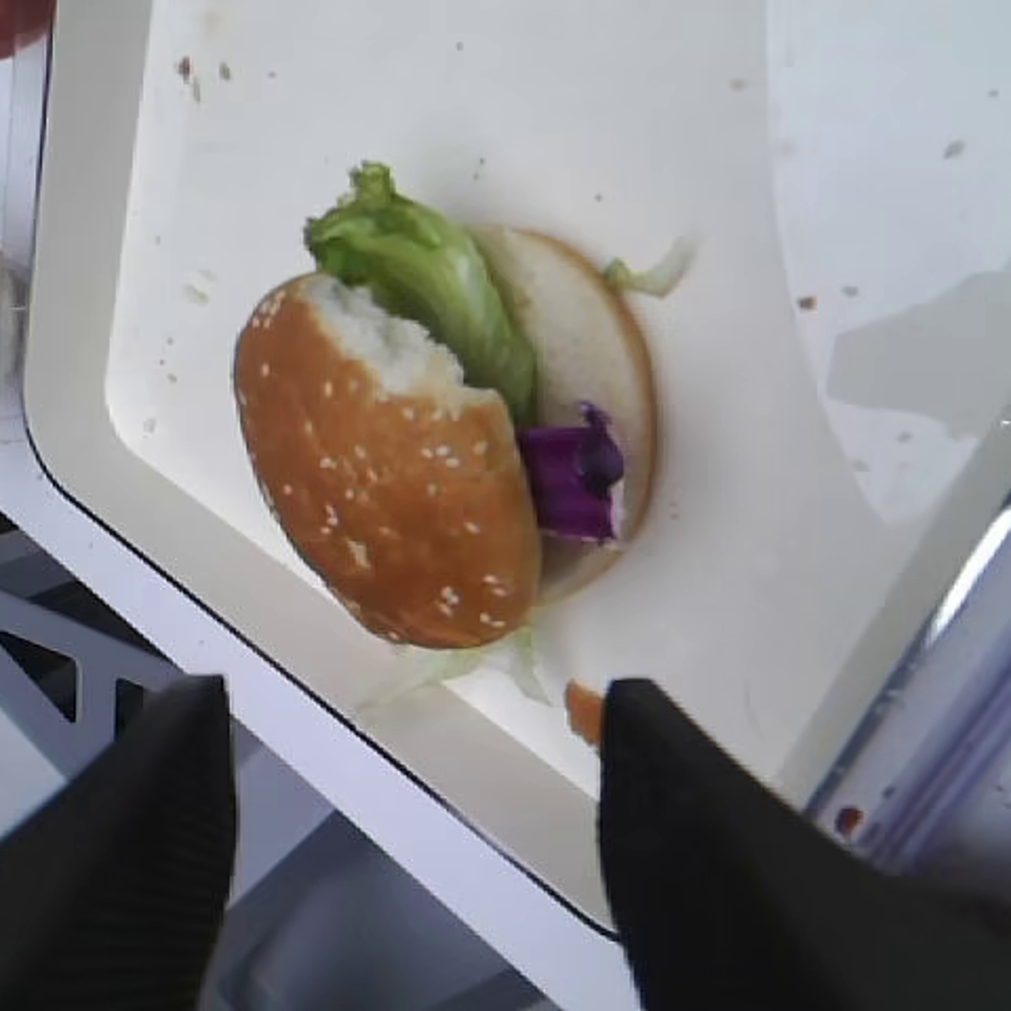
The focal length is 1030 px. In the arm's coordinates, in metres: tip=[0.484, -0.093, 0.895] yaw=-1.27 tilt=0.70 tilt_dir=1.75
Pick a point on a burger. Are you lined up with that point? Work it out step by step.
Burger: pixel (447, 401)
Where the gripper would land if it went straight down: (797, 505)
Offset right in the picture: about -0.044 m
Offset up in the picture: about 0.025 m
Picture right, in the arm's axes = (cos(yaw), sin(yaw)) = (cos(-1.27), sin(-1.27)) = (0.296, -0.955)
Picture up, in the arm's axes = (-sin(yaw), cos(yaw)) = (0.955, 0.296)
Move = offset right * picture right + offset up * picture up = -0.044 * (0.296, -0.955) + 0.025 * (0.955, 0.296) = (0.011, 0.049) m
Goal = tip + move = (0.484, -0.093) + (0.011, 0.049) = (0.495, -0.044) m
Distance to move = sqrt(0.011^2 + 0.049^2) = 0.050 m
Lined up (within 0.02 m)? 0.050 >= 0.02, so no
